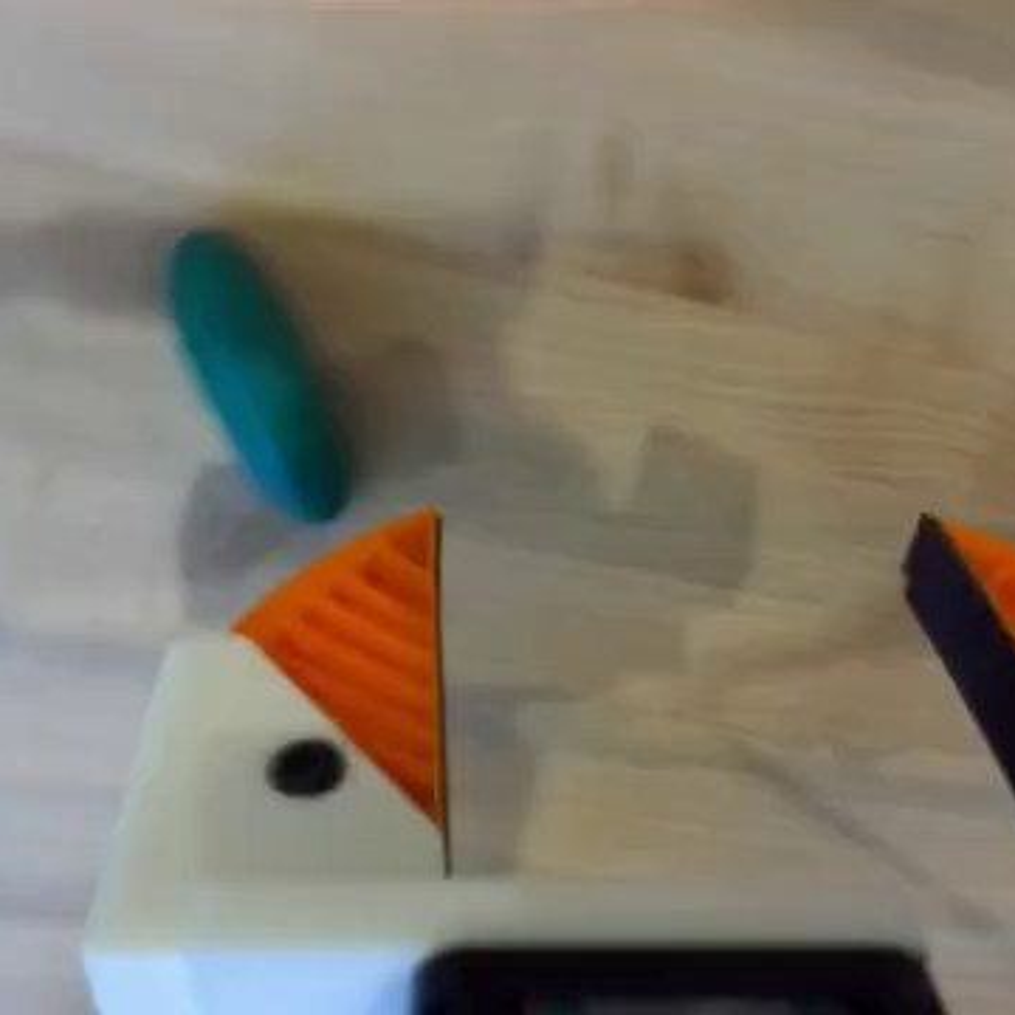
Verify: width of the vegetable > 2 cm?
Yes

